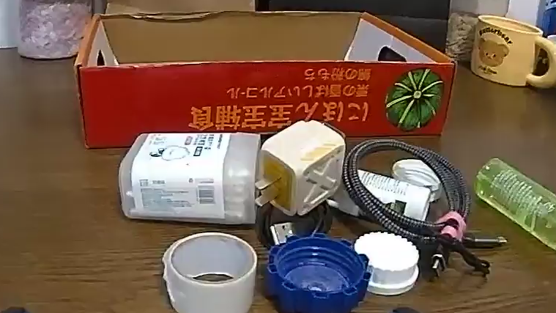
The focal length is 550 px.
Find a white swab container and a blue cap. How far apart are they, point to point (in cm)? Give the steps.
White swab container: at (189, 176), depth ≈ 32.5 cm
Blue cap: at (317, 278), depth ≈ 28.3 cm
Gap across the image ≈ 8.8 cm
Depth gap = 32.5 − 28.3 = 4.2 cm
Total distance = √(gap across the image² + depth gap²) = √(8.8² + 4.2²) = 9.8 cm
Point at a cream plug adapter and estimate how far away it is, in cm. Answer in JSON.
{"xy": [302, 168], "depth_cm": 30.1}
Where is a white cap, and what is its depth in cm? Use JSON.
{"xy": [390, 264], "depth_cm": 28.3}
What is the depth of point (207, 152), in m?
0.339
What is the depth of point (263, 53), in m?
0.658
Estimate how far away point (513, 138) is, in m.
0.487
